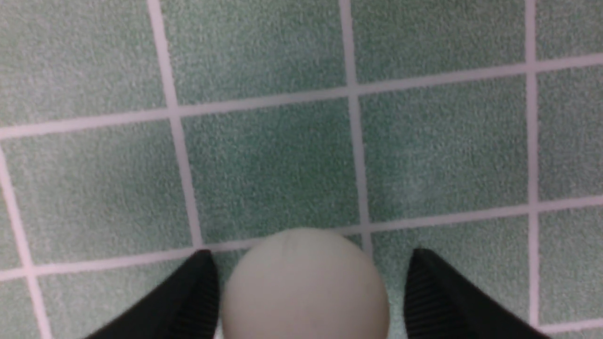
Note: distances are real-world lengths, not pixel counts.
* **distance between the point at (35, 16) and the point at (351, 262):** 0.100 m
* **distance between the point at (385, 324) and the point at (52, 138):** 0.098 m
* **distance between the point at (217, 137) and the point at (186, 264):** 0.034 m
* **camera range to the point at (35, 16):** 0.108 m
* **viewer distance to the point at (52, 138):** 0.114 m
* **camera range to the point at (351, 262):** 0.099 m
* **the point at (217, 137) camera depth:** 0.115 m
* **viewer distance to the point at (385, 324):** 0.101 m
